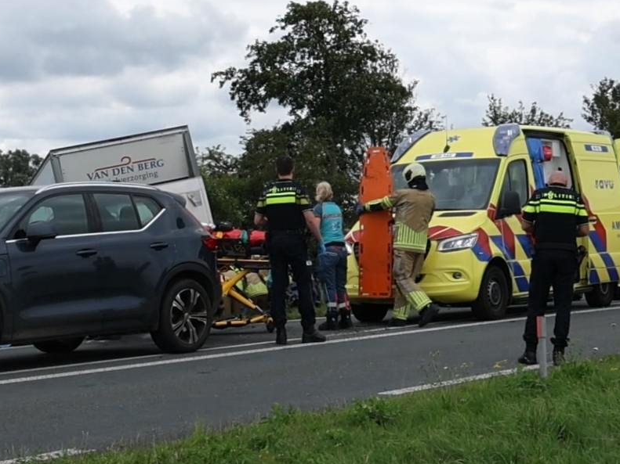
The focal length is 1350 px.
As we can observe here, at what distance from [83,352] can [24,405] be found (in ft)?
14.7

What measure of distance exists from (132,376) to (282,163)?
3493 mm

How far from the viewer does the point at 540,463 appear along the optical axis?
6.72 meters

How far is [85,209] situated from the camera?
12892 millimetres

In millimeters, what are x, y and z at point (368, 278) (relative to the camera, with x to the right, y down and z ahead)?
(738, 585, 17126)

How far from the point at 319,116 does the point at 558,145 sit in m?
41.6

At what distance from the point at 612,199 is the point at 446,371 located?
33.2ft

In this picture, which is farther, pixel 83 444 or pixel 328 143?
pixel 328 143

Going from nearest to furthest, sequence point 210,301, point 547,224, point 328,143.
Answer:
point 547,224 < point 210,301 < point 328,143

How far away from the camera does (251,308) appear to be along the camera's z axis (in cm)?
1655

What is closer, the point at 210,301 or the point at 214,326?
the point at 210,301

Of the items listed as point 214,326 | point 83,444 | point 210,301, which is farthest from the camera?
point 214,326

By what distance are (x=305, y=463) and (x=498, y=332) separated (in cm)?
880

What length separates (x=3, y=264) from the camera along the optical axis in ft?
38.6

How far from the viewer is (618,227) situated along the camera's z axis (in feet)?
67.0

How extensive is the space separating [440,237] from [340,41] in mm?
45505

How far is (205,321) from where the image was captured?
45.1 feet

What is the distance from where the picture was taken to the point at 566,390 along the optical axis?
9053 mm

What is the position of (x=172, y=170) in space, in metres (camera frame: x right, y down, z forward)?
(-2.20, -0.99, 21.71)

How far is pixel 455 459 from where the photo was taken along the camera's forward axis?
272 inches

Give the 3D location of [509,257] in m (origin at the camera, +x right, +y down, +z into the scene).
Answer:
(2.66, 0.34, 17.85)

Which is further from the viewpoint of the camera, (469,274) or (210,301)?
(469,274)

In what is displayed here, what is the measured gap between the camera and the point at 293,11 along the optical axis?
62.6m
